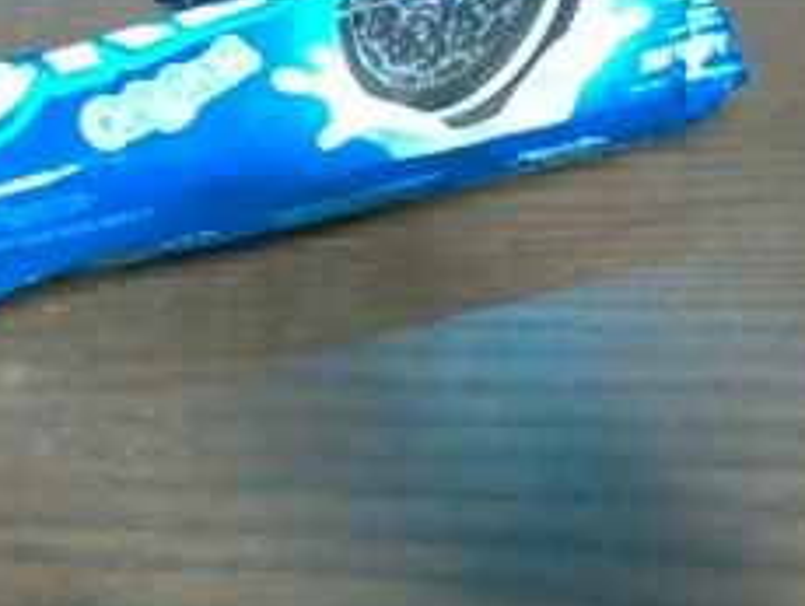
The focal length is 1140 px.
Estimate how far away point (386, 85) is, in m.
0.19
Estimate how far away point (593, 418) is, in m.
0.20
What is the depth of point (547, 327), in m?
0.21
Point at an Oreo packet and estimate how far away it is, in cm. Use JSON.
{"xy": [327, 96], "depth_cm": 19.3}
